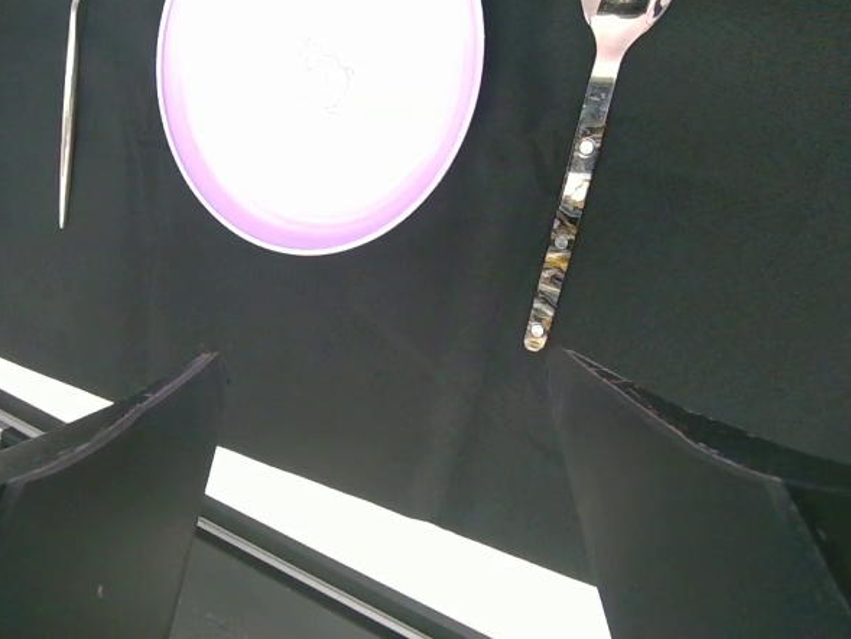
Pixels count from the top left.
Does the extended centerline of the gripper come within 40 mm of the purple plate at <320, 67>? Return a boolean.
False
Say whether the fork handle at <75, 3> is left of the gripper. Return a boolean.
True
the depth at the purple plate?
The estimated depth of the purple plate from the camera is 330 mm.
